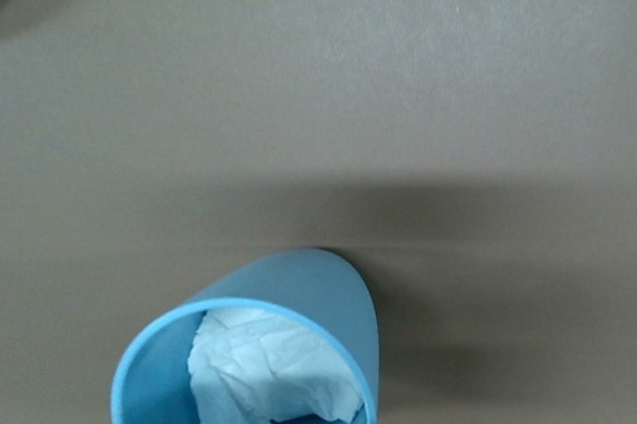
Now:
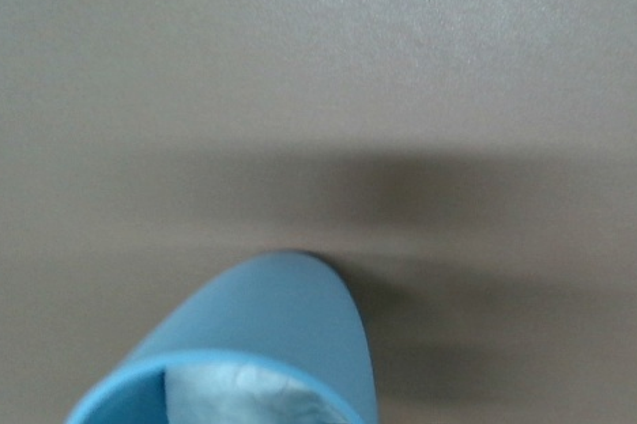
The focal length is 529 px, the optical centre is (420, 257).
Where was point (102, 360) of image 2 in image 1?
hidden
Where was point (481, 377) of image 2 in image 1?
[476, 377]
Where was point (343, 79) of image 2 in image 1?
[346, 121]
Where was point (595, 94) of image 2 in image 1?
[563, 126]
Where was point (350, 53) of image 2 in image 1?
[351, 99]
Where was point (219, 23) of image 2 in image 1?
[239, 78]
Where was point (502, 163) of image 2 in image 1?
[486, 188]
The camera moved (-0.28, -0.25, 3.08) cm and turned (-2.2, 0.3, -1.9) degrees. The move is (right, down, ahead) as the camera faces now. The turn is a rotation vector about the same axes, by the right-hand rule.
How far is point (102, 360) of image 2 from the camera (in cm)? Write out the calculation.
Match in image 1: hidden, so can't triangulate
Depth ≈ 23.7 cm
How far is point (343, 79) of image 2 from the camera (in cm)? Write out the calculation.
Match in image 1: (346, 121)
Lens distortion: small
With the camera's turn undone = (346, 121) rotated by (2.2, -0.3, 1.9) degrees = (347, 97)
Parallax in y = 97 - 79 = 18 px
Pixels from centre = 97 - 257 = -160 px
Depth = (focal length · move down - pixels from centre · move ahead) / parallax = (529 · (-0.25) - (-160) · 3.08) / 18 = (-132.25 - (-492.8)) / 18 = 360.55 / 18 = 20.0 cm
